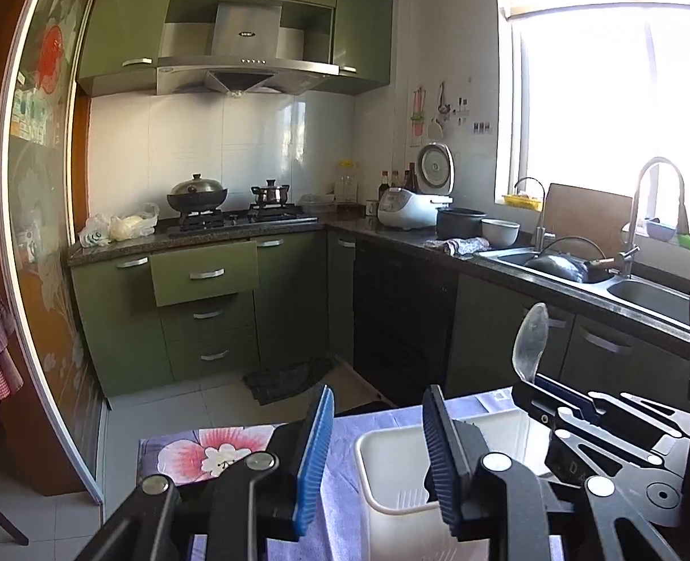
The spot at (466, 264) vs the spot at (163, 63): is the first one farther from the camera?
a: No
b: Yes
a
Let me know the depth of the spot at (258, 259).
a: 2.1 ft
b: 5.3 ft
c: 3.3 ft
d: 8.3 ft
b
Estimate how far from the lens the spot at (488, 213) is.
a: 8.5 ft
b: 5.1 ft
b
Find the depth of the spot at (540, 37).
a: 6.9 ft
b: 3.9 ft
b
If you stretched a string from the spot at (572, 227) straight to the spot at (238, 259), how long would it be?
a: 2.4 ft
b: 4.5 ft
b
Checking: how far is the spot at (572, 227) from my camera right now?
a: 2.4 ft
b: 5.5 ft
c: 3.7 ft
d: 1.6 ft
c
